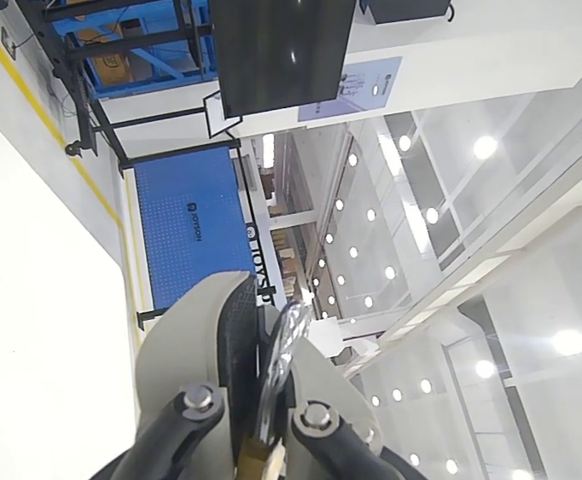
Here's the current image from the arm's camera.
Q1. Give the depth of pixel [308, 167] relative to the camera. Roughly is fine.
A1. Approximately 414 in.

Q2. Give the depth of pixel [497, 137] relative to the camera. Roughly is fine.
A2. Approximately 277 in.

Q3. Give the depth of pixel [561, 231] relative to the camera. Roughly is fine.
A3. Approximately 256 in.

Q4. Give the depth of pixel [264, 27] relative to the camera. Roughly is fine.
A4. Approximately 98 in.

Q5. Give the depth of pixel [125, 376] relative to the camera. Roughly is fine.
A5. Approximately 27 in.

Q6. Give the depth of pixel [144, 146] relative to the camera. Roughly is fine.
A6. Approximately 148 in.

